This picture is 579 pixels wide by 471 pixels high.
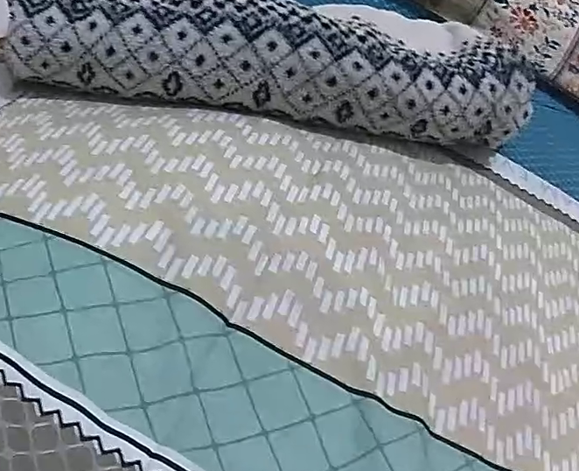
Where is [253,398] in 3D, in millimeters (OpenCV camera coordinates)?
(-16, 75, 240)

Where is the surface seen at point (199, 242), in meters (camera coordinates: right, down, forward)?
(-0.049, 0.004, 0.291)

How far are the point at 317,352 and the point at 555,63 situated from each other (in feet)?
2.02

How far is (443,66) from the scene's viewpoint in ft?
1.35

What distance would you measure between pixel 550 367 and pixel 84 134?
0.34 metres

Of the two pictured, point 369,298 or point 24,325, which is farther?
point 369,298

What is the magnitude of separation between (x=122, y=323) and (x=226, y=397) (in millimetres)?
60

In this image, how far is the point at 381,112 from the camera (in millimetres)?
400

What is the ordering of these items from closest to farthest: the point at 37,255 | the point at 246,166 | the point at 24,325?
the point at 24,325 → the point at 37,255 → the point at 246,166

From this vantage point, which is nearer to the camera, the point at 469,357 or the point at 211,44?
the point at 469,357

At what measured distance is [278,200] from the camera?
33.6 centimetres

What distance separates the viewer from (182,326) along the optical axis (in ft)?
0.82

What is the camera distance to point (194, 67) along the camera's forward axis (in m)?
0.36

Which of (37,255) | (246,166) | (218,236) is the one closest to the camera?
(37,255)

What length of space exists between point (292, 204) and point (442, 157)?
0.18 m

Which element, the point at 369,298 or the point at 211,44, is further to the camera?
the point at 211,44

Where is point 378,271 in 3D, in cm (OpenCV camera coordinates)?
(5.4, 2.1, 32.5)

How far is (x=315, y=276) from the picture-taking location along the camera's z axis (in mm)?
305

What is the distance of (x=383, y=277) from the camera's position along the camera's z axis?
0.32m

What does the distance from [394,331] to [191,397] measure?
0.413 ft

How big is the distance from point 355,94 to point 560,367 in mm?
235

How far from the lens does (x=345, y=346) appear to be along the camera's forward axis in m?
0.28

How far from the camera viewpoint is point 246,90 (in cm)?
38.0
